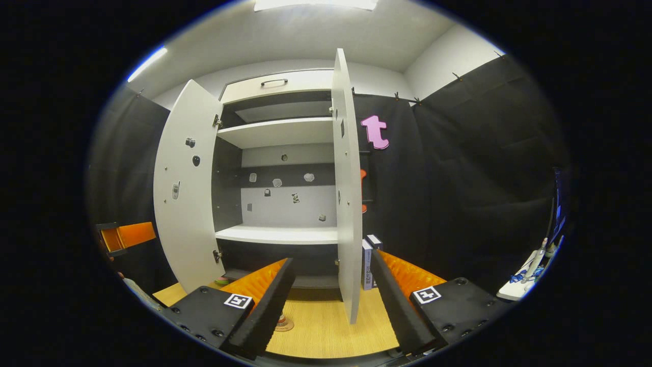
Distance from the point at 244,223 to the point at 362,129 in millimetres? roughly 1022 mm
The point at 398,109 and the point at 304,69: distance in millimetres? roughly 876 mm
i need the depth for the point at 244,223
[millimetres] roughly 815 mm
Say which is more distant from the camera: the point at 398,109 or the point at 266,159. the point at 398,109
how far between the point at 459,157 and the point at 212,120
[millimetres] roughly 1390 mm
